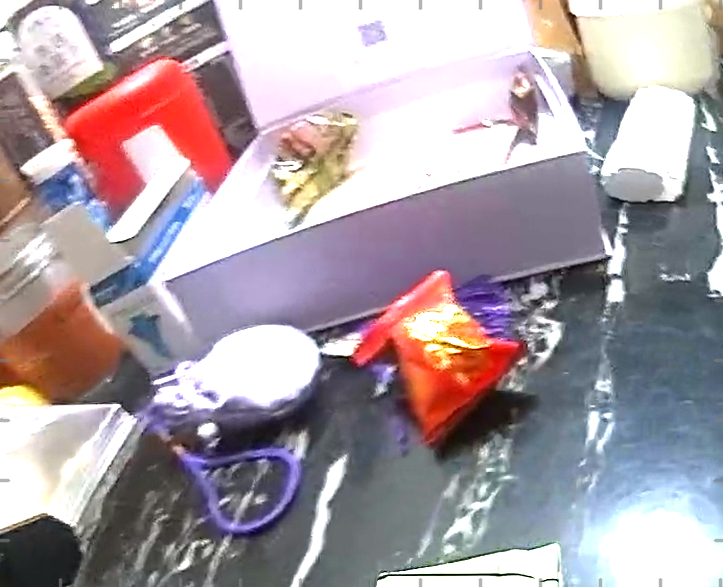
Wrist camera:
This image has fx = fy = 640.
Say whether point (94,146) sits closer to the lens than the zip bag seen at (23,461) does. No
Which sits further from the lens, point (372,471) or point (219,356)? Point (219,356)
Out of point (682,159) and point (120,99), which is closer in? Point (682,159)
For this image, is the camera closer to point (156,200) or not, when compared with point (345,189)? Yes
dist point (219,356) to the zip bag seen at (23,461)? 0.137 metres
